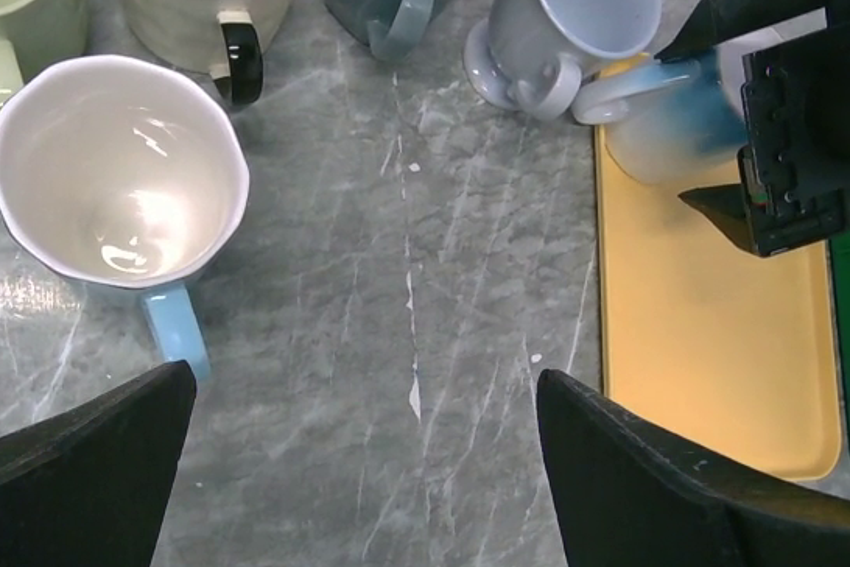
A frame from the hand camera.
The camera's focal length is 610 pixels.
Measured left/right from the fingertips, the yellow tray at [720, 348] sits 25 centimetres right.
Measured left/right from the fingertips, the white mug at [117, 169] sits 11 centimetres left.
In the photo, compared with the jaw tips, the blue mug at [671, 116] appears higher.
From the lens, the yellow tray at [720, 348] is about 44 centimetres away.
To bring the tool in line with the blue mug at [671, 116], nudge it right.
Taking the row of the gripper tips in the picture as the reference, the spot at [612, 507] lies below it.
